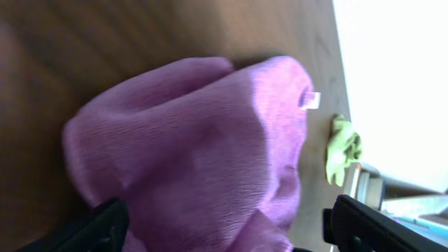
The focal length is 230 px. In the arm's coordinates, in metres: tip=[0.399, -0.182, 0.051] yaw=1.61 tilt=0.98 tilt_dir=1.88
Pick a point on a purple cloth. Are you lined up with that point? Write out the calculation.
Purple cloth: pixel (184, 141)
Going straight down, the gripper lands at: (170, 184)
Offset right in the image ≈ 0.010 m
Offset up in the image ≈ 0.021 m
Image right, in the arm's axes = (cos(yaw), sin(yaw)) = (cos(1.61), sin(1.61)) = (-0.039, 0.999)
Image up, in the arm's axes = (-sin(yaw), cos(yaw)) = (-0.999, -0.039)
Move = offset right × image right + offset up × image up = 0.010 × (-0.039, 0.999) + 0.021 × (-0.999, -0.039) = (-0.021, 0.009) m
New position = tip + move = (0.399, -0.182) + (-0.021, 0.009) = (0.378, -0.173) m
Length of the move = √((-0.021)² + 0.009²) = 0.023 m
Lined up (within 0.02 m)? 0.023 ≥ 0.02, so no
